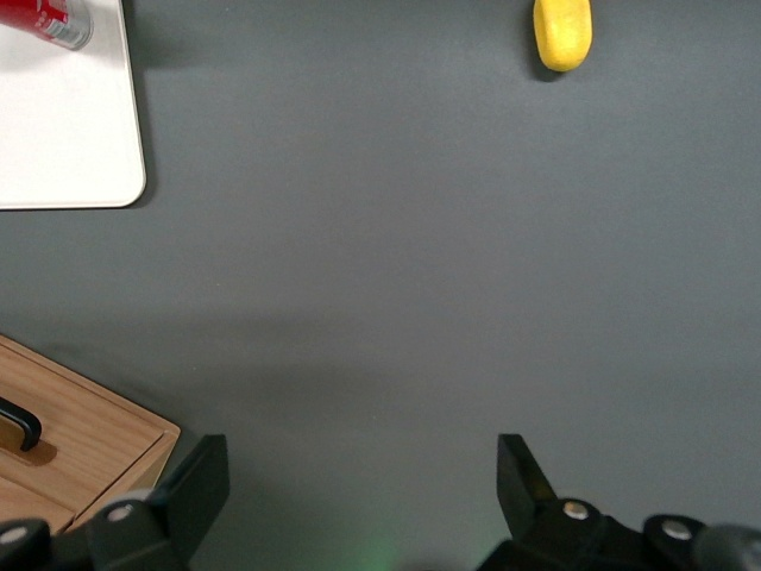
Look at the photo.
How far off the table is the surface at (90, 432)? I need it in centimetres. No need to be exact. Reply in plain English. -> Measured up from the table, the surface at (90, 432) is at 8 centimetres.
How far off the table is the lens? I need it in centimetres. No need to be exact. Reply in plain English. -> The lens's height over the table is 51 centimetres.
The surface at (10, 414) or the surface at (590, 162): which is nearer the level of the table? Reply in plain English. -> Of the surface at (10, 414) and the surface at (590, 162), the surface at (590, 162) is lower.
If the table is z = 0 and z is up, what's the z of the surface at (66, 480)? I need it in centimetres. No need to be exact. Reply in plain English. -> The surface at (66, 480) is 14 centimetres above the table.
